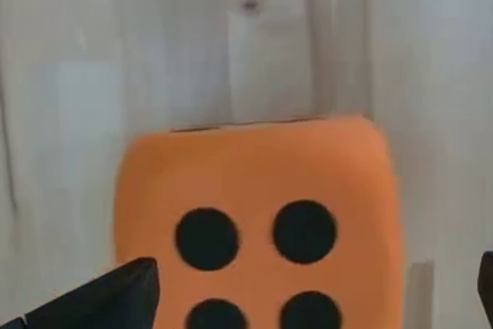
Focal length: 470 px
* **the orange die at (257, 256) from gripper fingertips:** 2cm.
